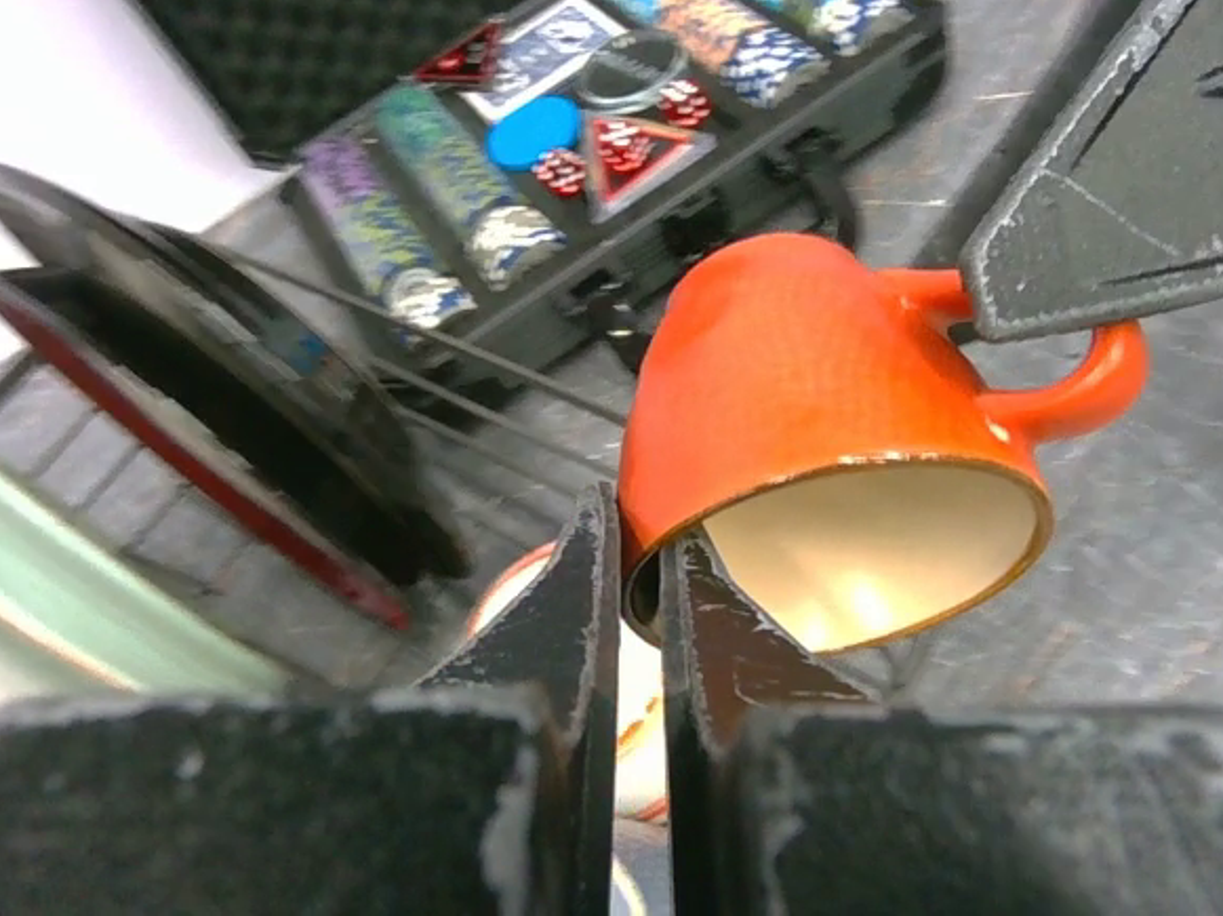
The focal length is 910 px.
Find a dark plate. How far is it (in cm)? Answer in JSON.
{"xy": [165, 390], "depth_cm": 26.0}
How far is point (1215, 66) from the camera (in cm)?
10.5
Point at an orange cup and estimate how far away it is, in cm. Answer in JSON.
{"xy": [821, 441], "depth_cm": 11.4}
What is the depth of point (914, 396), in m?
0.119
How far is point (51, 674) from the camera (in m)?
0.243
